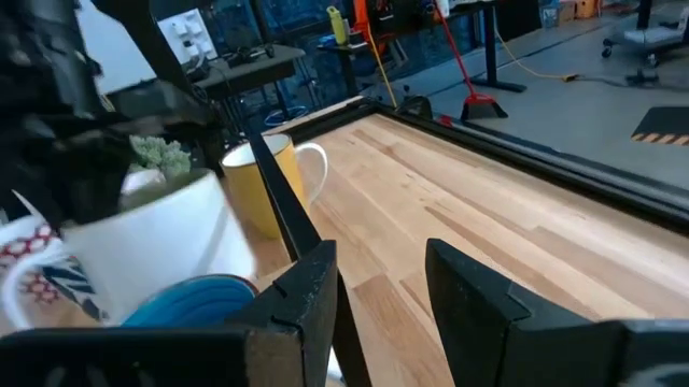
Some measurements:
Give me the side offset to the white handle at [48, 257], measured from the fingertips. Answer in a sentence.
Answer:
In the left-right direction, the white handle at [48, 257] is displaced from the claw by 0.326 metres left.
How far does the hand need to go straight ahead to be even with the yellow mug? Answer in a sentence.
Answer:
Moving straight along its axis, the tool tip reaches the level of the yellow mug after 0.305 metres.
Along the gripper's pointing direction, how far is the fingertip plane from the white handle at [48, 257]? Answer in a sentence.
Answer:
Looking down the gripper's axis, the fingertips are behind the white handle at [48, 257] by 0.216 metres.
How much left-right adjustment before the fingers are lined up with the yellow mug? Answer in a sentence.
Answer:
Seen from the wrist camera, the yellow mug is offset from the fingertips by 0.143 metres left.
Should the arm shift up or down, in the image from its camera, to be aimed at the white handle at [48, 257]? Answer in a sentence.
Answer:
Judging by the wrist camera, the tool tip reaches alignment with the white handle at [48, 257] by moving down.
